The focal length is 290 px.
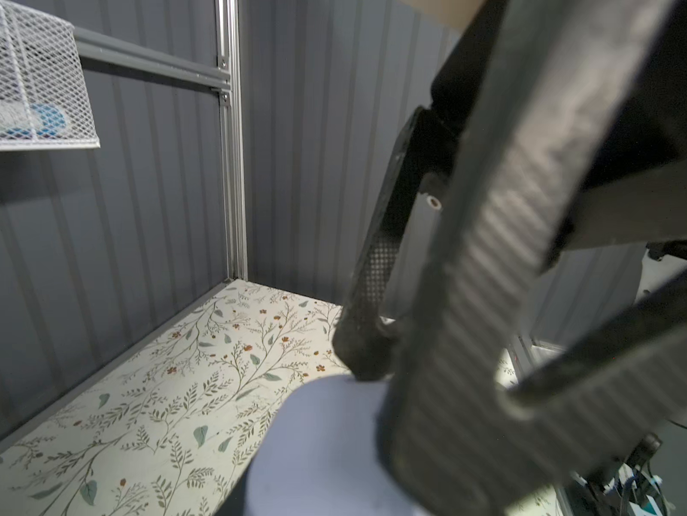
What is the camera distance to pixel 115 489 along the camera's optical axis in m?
0.355

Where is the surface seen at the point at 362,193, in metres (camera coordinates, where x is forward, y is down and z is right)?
(0.682, -0.142, 0.045)

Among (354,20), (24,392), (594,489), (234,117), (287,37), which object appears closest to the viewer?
(594,489)

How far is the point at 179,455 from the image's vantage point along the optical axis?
15.54 inches

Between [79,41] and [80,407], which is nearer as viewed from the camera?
[79,41]

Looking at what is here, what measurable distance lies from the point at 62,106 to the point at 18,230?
0.189 metres

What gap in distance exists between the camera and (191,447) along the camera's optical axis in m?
0.403

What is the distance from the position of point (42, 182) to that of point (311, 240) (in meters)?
0.486

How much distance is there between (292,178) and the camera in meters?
0.717

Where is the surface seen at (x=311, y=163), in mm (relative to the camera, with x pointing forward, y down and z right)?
(690, -211, -74)

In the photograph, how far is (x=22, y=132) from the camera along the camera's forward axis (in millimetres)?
276

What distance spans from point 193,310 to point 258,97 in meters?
0.477

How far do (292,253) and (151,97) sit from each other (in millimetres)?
421

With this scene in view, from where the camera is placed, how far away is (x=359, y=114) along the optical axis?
0.623 m

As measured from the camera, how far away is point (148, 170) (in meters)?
0.536

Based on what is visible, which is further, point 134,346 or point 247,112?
point 247,112

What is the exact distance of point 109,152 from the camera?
46.6 centimetres

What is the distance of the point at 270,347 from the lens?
0.587m

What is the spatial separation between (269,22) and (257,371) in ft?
2.160

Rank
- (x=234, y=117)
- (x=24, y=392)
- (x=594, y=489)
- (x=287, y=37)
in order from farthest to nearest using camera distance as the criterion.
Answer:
(x=234, y=117) > (x=287, y=37) > (x=24, y=392) > (x=594, y=489)

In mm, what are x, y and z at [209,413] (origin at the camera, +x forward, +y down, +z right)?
(451, 222, -204)

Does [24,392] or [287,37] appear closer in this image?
[24,392]

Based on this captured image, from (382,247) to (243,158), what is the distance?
0.735m
